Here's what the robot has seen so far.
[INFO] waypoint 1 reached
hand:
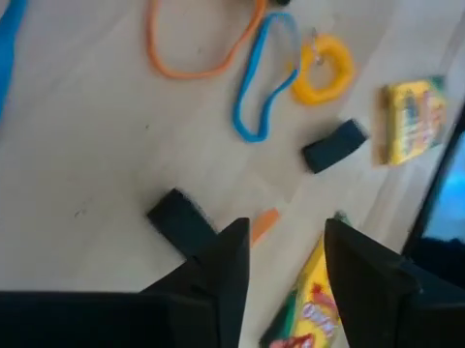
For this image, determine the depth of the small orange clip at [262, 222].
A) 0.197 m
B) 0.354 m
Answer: A
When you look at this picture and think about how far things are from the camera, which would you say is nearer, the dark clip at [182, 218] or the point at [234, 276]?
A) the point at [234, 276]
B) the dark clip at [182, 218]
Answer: A
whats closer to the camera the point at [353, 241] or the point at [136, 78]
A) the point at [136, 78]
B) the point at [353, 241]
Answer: B
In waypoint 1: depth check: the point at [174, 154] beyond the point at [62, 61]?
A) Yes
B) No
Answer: A
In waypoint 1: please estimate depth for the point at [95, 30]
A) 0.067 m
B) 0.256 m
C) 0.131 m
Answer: C
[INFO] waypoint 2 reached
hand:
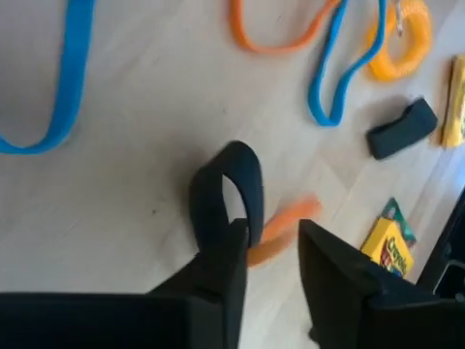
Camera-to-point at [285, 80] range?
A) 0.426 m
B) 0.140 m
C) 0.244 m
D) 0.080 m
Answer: B
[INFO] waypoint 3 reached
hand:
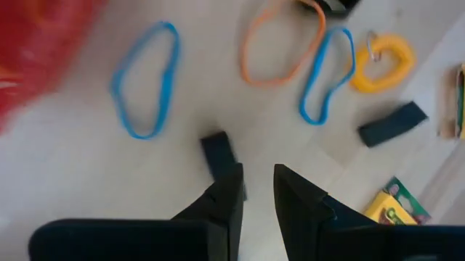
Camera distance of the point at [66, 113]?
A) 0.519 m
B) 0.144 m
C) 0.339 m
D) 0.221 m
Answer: B
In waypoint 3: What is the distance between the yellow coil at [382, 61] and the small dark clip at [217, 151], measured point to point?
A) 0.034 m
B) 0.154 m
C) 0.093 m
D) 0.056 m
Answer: B
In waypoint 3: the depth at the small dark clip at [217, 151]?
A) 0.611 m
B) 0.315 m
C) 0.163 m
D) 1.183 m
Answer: C
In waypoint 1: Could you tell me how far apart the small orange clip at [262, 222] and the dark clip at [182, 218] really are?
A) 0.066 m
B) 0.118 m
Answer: A
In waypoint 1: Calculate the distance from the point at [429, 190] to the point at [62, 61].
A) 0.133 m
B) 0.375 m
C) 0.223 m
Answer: B
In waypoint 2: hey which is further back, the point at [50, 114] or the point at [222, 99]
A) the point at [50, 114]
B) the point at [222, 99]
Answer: B
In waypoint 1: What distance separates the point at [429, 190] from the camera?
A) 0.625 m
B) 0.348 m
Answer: B
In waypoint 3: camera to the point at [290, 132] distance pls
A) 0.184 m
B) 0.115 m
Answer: A
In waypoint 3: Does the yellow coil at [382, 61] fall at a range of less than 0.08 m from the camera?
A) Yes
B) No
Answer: B
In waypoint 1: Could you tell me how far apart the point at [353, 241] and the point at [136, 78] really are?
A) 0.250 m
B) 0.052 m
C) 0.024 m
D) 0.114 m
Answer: D
